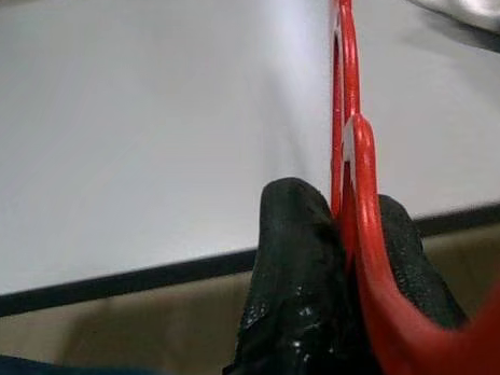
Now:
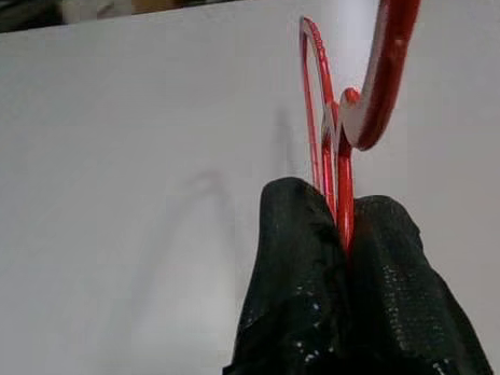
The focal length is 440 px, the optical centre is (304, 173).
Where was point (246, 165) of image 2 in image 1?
[144, 66]
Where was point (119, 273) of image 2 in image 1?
[56, 124]
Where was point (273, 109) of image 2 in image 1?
[167, 36]
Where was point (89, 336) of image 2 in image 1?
[40, 149]
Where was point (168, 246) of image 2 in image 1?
[89, 108]
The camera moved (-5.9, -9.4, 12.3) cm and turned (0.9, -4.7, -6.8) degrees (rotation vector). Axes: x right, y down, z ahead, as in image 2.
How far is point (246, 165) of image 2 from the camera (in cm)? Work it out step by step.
Same point in image 1: (144, 66)
Lens distortion: small
Corrected for the turn = (144, 66) rotated by (-0.9, 4.7, 6.8) degrees = (197, 60)
Parallax in y = 60 - 165 = -105 px
Pixels from centre = 60 - 173 = -113 px
Depth = (focal length · move down - pixels from centre · move ahead) / parallax = (440 · (-9.4) - (-113) · 12.3) / (-105) = (-4136 - (-1389.9)) / (-105) = -2746.1 / (-105) = 26.2 cm
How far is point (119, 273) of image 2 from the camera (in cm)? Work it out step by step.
Same point in image 1: (56, 124)
Lens distortion: small
Corrected for the turn = (56, 124) rotated by (-0.9, 4.7, 6.8) degrees = (109, 107)
Parallax in y = 107 - 273 = -166 px
Pixels from centre = 107 - 173 = -66 px
Depth = (focal length · move down - pixels from centre · move ahead) / parallax = (440 · (-9.4) - (-66) · 12.3) / (-166) = (-4136 - (-811.8)) / (-166) = -3324.2 / (-166) = 20.0 cm
